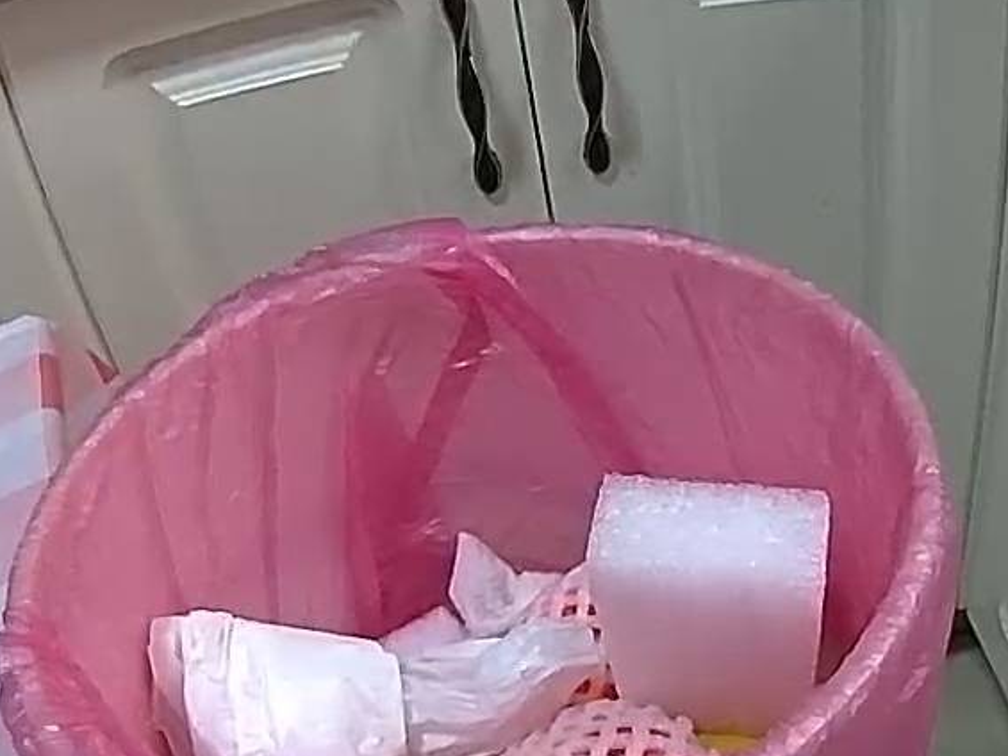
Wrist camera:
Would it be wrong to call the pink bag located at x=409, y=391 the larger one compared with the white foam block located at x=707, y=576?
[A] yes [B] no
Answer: [B]
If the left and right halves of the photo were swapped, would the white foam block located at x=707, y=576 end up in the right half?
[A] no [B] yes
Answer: [A]
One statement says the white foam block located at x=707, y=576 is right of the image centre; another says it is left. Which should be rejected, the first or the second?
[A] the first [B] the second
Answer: [B]
